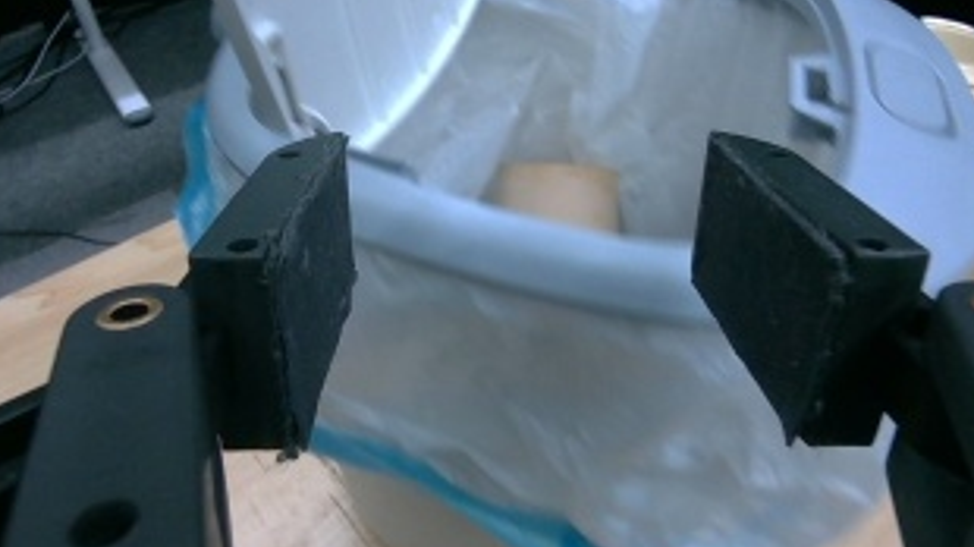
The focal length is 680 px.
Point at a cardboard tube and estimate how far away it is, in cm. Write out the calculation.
Pixel: (560, 196)
Endpoints: (492, 176), (615, 200)
Size in pixels = sqrt((615 - 492)^2 + (200 - 176)^2) = 125 px
Physical size: about 5.4 cm
Depth = focal length * physical size / size in pixels = 680 * 5.4 / 125 = 29.4 cm
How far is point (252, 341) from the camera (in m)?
0.077
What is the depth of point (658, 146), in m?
0.286
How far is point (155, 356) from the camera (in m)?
0.066
